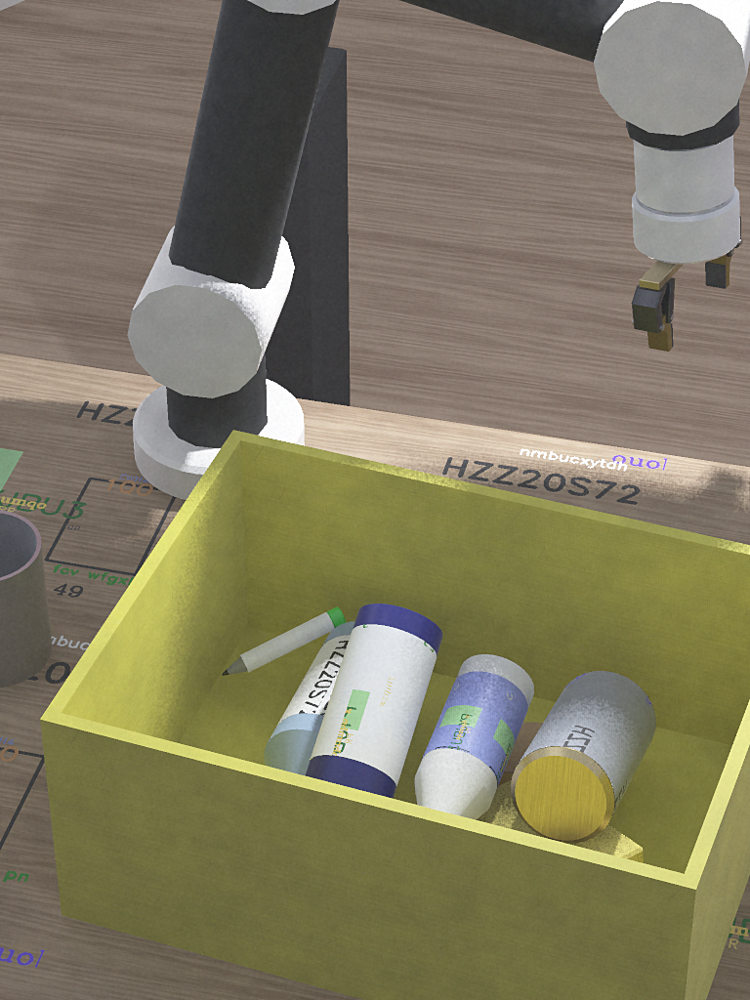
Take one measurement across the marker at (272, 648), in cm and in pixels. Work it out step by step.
Real size ≈ 9.1 cm
Edges: (222, 674), (342, 614)
Apparent size = √((342 − 222)² + (674 − 614)²) = 134 px
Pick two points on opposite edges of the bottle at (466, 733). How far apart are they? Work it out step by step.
Real size ≈ 5.0 cm
Edges: (437, 722), (511, 751)
Apparent size = √((511 − 437)² + (751 − 722)²) = 79 px
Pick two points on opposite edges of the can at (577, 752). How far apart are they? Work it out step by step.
Real size ≈ 6.5 cm
Edges: (539, 729), (629, 783)
Apparent size = √((629 − 539)² + (783 − 729)²) = 105 px
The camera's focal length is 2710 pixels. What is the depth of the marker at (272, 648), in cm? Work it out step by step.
Distance = focal length × real size ÷ apparent size = 2710 × 9.1 ÷ 134 = 184.0 cm
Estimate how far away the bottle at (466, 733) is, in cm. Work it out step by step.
Distance = focal length × real size ÷ apparent size = 2710 × 5.0 ÷ 79 = 171.5 cm
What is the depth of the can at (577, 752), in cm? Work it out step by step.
Distance = focal length × real size ÷ apparent size = 2710 × 6.5 ÷ 105 = 167.8 cm
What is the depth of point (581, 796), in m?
1.658
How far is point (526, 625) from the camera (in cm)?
182.6
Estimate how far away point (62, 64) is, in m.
4.303
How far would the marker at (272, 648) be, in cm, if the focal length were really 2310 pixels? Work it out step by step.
Distance = focal length × real size ÷ apparent size = 2310 × 9.1 ÷ 134 = 156.9 cm
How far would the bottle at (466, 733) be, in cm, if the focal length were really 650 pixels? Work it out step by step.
Distance = focal length × real size ÷ apparent size = 650 × 5.0 ÷ 79 = 41.1 cm
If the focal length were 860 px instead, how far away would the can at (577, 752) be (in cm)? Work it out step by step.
Distance = focal length × real size ÷ apparent size = 860 × 6.5 ÷ 105 = 53.2 cm
